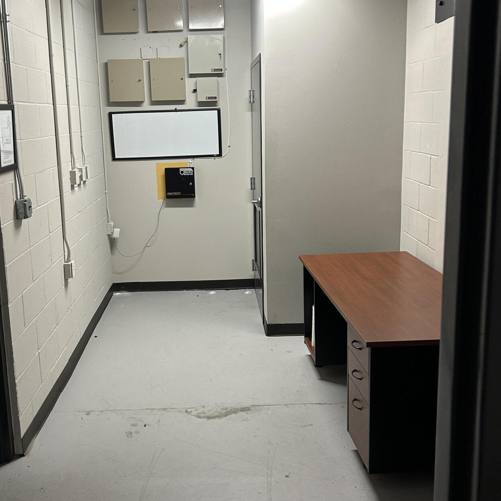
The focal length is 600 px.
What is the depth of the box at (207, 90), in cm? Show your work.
Edges: (207, 77), (207, 102)
Physical span ≈ 24.1 cm
Span in the image = 102 - 77 = 25 px
Depth = focal length · physical span / span in the image = 600 · 24.1 / 25 = 578.4 cm
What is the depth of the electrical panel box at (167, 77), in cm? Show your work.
Edges: (167, 58), (167, 103)
Physical span ≈ 42.7 cm
Span in the image = 103 - 58 = 45 px
Depth = focal length · physical span / span in the image = 600 · 42.7 / 45 = 569.3 cm
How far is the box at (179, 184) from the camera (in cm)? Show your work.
Edges: (179, 166), (179, 199)
Physical span ≈ 31.4 cm
Span in the image = 199 - 166 = 33 px
Depth = focal length · physical span / span in the image = 600 · 31.4 / 33 = 570.9 cm
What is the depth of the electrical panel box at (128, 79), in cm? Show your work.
Edges: (125, 59), (125, 104)
Physical span ≈ 42.6 cm
Span in the image = 104 - 59 = 45 px
Depth = focal length · physical span / span in the image = 600 · 42.6 / 45 = 568.0 cm
